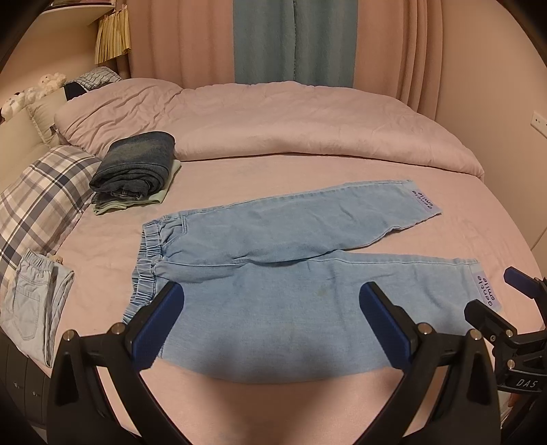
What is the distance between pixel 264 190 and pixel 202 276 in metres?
0.26

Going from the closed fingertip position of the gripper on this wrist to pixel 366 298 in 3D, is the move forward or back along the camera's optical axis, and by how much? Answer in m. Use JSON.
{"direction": "back", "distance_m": 0.027}

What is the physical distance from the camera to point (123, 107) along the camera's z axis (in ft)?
2.11

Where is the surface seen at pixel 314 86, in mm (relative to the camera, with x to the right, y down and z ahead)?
(244, -854, 1095)

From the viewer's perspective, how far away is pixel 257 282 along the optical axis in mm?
304

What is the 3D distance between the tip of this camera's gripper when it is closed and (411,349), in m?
0.09

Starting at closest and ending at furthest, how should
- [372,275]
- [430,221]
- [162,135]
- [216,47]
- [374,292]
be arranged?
[374,292]
[372,275]
[430,221]
[162,135]
[216,47]

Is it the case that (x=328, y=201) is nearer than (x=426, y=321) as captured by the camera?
No

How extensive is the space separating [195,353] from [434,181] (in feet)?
2.48

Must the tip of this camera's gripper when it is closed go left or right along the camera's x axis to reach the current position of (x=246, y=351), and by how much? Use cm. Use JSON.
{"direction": "left", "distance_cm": 3.6}

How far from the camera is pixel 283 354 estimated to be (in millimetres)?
229

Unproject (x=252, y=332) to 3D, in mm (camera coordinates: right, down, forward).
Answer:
(-30, 144, 250)

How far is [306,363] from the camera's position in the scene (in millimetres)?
219

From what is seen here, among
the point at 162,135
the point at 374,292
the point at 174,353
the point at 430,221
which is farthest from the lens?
the point at 162,135

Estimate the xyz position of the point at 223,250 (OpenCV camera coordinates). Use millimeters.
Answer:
(-84, 44, 335)

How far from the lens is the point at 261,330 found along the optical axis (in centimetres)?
25.2

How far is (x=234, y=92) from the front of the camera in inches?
36.63

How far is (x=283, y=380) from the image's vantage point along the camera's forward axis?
203 millimetres

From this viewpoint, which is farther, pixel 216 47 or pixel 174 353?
pixel 216 47

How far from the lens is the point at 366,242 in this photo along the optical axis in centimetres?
35.0

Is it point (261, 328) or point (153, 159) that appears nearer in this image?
point (261, 328)

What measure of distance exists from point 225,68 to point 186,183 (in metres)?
1.03

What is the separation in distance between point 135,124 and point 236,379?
0.92 metres

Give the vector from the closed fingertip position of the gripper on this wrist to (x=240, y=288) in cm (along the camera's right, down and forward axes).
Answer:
(-5.0, 6.1, 16.6)

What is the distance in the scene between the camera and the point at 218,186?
500 mm

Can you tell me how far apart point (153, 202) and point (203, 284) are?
293 millimetres

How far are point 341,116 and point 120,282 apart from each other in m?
0.82
